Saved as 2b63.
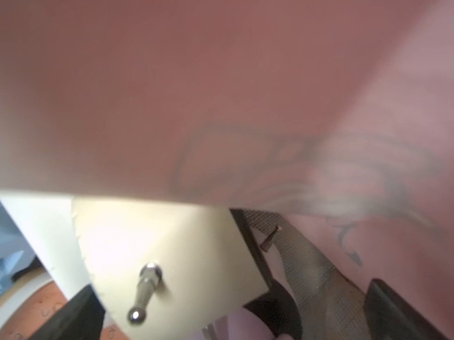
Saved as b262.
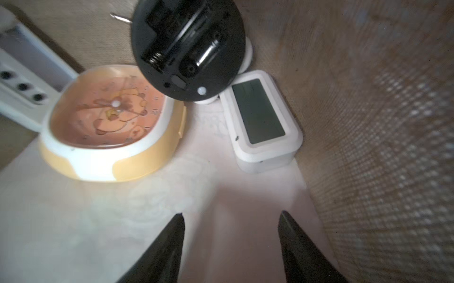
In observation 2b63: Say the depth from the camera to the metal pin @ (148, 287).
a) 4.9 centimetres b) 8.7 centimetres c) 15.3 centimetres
b
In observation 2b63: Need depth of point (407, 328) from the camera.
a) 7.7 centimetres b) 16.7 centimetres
a
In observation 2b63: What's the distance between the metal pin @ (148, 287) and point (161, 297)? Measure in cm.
0.8 centimetres
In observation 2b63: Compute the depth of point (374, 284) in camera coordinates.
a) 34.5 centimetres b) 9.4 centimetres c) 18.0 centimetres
b
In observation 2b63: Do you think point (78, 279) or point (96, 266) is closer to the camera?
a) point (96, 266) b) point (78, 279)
a
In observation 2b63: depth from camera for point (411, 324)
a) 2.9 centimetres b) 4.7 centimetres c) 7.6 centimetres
c
